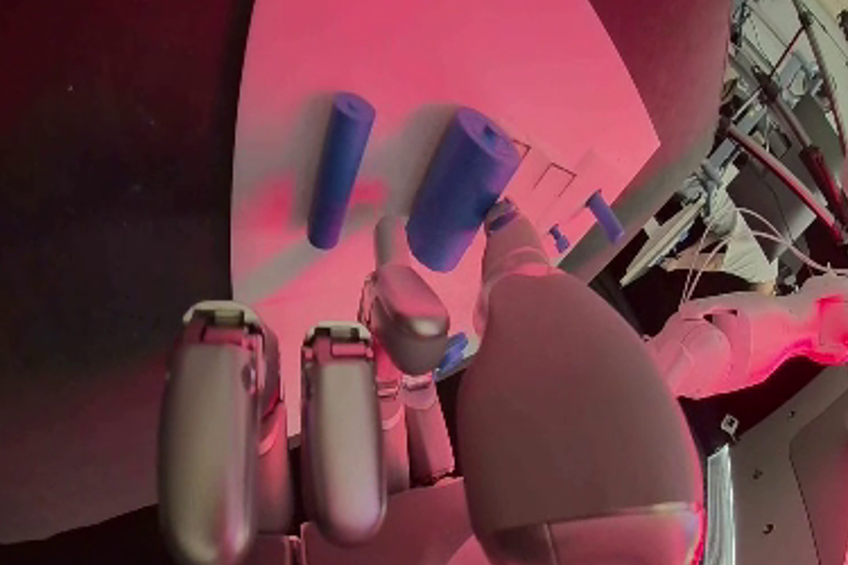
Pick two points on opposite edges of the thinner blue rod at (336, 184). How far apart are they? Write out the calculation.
Real size: about 5.3 cm
Edges: (323, 250), (355, 95)
Apparent size = sqrt((355 - 323)^2 + (250 - 95)^2) = 158 px
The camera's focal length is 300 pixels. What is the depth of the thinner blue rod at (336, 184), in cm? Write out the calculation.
Depth = focal length * real size / apparent size = 300 * 5.3 / 158 = 10.1 cm
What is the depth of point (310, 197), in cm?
11.5
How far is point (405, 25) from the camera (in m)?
0.085
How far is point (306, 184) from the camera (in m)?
0.109
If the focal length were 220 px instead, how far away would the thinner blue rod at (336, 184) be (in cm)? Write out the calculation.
Depth = focal length * real size / apparent size = 220 * 5.3 / 158 = 7.4 cm
